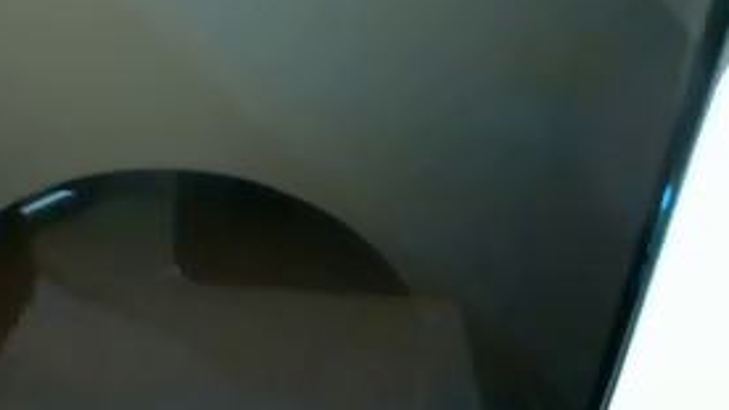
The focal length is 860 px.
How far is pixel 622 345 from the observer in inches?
3.29

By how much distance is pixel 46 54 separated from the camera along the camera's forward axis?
6.2 centimetres

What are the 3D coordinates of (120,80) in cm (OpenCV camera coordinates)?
(-1.9, -1.0, 6.4)

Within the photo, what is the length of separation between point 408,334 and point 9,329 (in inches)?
1.42

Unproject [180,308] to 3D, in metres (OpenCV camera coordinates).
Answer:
(-0.016, 0.009, 0.075)

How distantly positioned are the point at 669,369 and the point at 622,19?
597 millimetres

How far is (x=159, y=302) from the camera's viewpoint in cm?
7.5

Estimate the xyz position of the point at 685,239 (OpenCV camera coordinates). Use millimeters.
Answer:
(196, 20, 582)

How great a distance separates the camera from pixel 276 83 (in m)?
0.066

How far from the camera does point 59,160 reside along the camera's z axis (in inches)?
2.61

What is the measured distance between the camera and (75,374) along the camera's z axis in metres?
0.078

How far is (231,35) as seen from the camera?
6.3 centimetres

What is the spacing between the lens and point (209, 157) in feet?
0.223

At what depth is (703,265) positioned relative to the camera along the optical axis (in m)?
0.577

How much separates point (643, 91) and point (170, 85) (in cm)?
3.6

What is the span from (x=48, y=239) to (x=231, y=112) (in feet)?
0.064

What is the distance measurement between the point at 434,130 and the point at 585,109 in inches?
0.45
